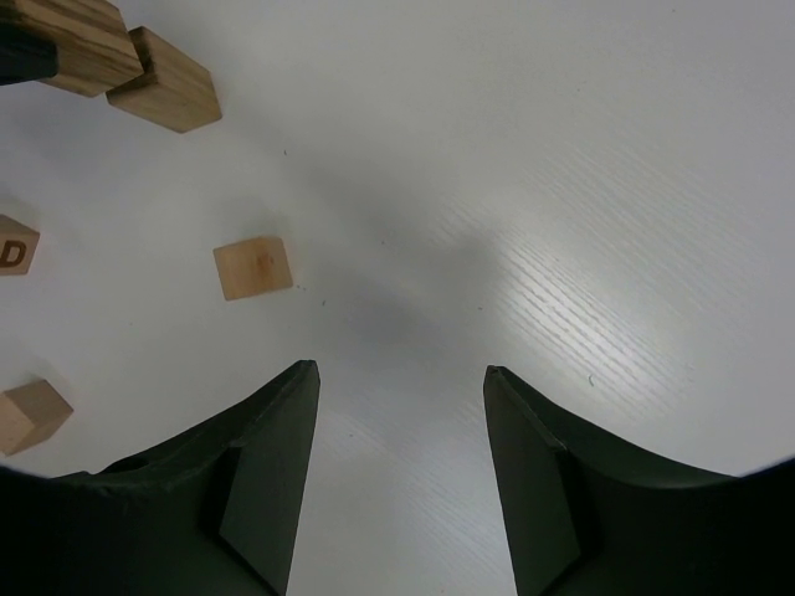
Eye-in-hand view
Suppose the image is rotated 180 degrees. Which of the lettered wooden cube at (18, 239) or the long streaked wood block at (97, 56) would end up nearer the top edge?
The lettered wooden cube
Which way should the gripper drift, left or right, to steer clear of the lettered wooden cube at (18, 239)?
Right
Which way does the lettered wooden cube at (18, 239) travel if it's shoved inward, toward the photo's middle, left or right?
Right
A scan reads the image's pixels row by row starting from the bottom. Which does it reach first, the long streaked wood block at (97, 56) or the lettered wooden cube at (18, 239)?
The lettered wooden cube
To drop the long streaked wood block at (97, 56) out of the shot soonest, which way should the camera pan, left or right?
Right
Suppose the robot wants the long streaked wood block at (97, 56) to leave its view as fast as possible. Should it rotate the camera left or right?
Right
